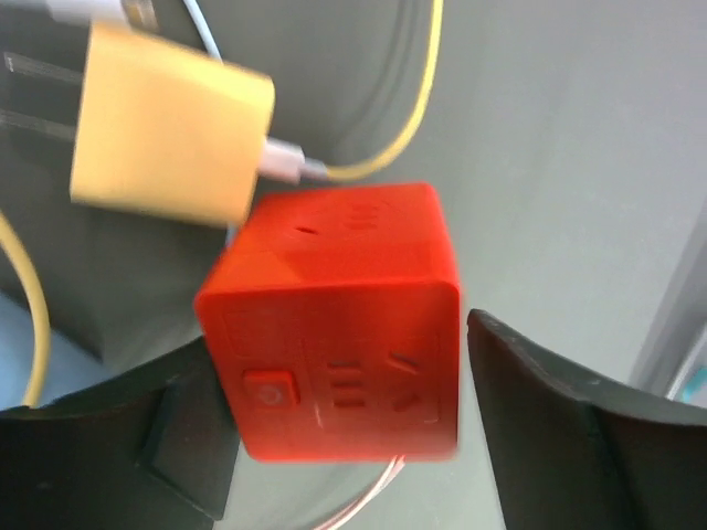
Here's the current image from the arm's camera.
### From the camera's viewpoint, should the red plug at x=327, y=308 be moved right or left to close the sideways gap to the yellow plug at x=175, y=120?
left

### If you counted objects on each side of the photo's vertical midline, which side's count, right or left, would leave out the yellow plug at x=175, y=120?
right

